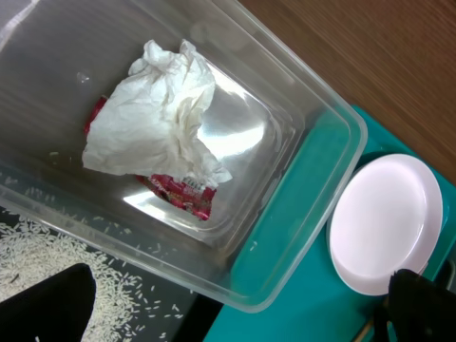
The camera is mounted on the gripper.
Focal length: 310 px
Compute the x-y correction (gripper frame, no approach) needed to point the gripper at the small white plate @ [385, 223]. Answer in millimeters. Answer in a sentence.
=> To line the gripper up with the small white plate @ [385, 223] in its own frame, it should move 191 mm to the right and 174 mm down.
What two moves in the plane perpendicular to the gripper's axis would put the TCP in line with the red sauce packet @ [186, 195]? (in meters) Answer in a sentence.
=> The alignment correction needed for the red sauce packet @ [186, 195] in the tool frame is 0.051 m to the left and 0.068 m down.
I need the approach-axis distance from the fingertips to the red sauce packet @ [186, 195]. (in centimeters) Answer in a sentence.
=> The remaining forward travel before the fingers are even with the red sauce packet @ [186, 195] is 16.7 cm.
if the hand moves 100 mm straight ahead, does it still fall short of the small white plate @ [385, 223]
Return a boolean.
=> true
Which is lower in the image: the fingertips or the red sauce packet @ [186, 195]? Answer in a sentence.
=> The fingertips are lower in the image.
